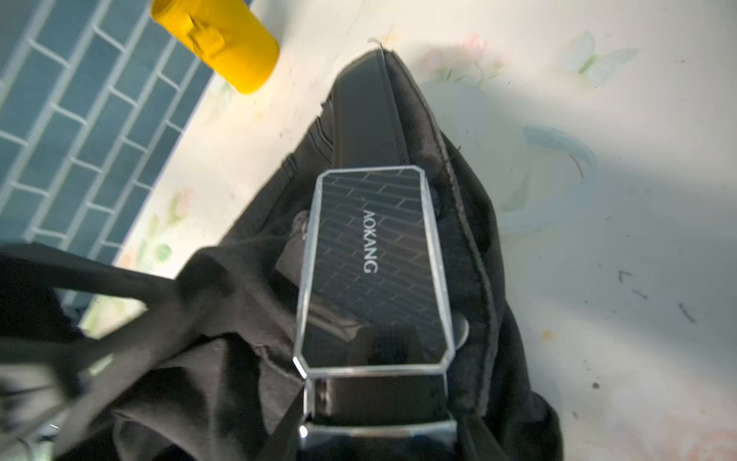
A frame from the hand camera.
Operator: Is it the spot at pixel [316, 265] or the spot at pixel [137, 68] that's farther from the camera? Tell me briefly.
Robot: Looks like the spot at pixel [137, 68].
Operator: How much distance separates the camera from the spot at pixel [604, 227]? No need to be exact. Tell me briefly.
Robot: Maybe 165 mm.
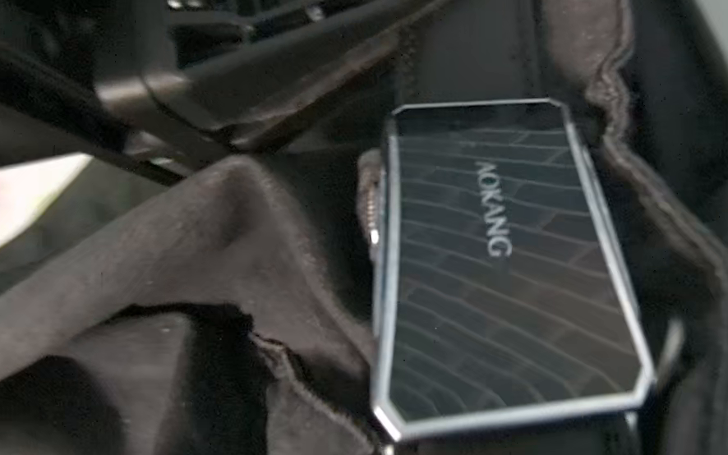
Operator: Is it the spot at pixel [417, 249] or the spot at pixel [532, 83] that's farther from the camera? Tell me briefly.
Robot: Looks like the spot at pixel [532, 83].
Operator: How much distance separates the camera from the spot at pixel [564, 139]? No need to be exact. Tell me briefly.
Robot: Maybe 113 mm.
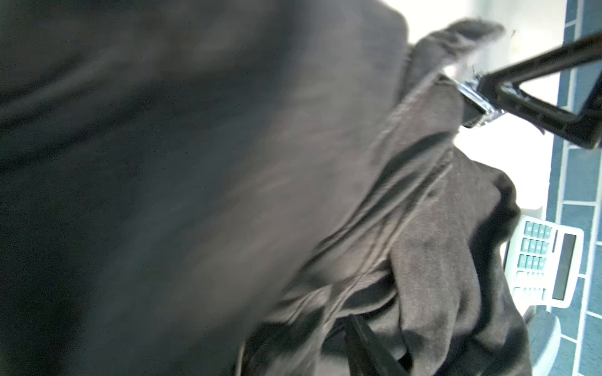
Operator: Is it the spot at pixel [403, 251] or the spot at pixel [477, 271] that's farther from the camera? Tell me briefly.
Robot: Looks like the spot at pixel [477, 271].
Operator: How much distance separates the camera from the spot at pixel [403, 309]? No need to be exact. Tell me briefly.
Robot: Maybe 127 mm.
